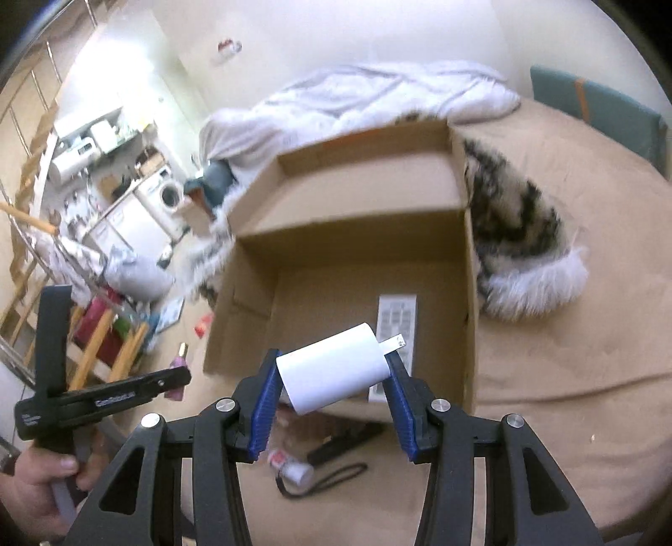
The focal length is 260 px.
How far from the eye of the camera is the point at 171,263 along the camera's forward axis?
85.48 inches

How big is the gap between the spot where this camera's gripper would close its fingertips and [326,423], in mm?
176

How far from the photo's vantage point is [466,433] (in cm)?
5.9

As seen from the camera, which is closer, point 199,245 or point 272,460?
point 272,460

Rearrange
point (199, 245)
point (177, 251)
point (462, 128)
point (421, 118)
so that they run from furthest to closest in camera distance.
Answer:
point (177, 251) > point (462, 128) > point (199, 245) > point (421, 118)

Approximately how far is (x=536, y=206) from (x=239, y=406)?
345 mm

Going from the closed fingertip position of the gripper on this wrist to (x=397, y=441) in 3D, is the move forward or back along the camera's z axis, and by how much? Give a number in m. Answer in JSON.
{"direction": "forward", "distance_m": 0.098}

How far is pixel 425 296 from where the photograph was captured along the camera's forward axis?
293 millimetres

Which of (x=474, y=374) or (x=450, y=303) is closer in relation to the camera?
(x=474, y=374)

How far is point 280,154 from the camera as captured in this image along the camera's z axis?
1.291 feet

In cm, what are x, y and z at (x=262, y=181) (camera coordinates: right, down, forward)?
(-11.3, -17.2, 36.9)

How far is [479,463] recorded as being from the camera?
0.177m

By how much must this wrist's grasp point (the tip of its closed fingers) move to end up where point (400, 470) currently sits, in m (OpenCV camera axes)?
(0.063, 0.140, 0.075)

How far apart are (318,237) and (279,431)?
238 mm

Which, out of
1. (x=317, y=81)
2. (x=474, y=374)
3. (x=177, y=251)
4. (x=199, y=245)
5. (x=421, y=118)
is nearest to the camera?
(x=474, y=374)

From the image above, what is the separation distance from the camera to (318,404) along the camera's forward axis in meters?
0.093

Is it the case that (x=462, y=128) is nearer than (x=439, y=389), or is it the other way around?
(x=439, y=389)

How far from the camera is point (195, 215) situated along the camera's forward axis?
36.02 inches

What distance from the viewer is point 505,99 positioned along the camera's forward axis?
0.701 meters

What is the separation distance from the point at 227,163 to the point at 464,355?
71.8cm

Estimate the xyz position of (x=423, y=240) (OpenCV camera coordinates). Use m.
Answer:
(0.097, -0.055, 0.264)

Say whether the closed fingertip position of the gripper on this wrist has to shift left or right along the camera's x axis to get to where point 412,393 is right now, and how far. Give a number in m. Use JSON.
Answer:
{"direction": "right", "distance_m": 0.026}

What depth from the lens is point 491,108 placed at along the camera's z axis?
69.9cm

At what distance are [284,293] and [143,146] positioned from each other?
336.1cm

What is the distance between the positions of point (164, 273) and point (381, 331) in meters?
2.105

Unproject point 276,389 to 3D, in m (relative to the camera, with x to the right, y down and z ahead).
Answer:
(-0.024, 0.040, 0.097)

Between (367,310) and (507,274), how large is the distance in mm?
178
